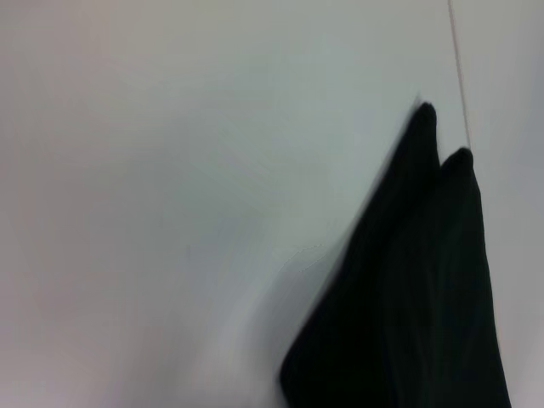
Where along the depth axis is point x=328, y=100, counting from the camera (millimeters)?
220 millimeters

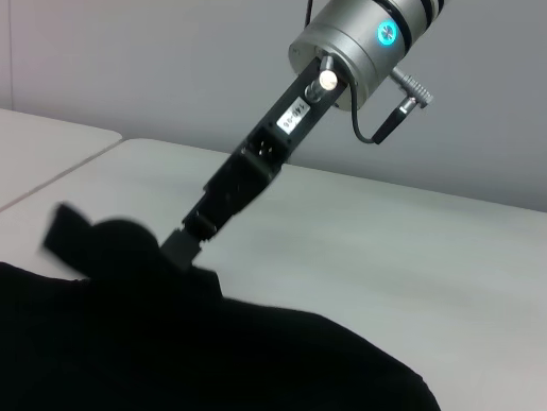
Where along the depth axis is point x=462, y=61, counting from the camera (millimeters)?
737 millimeters

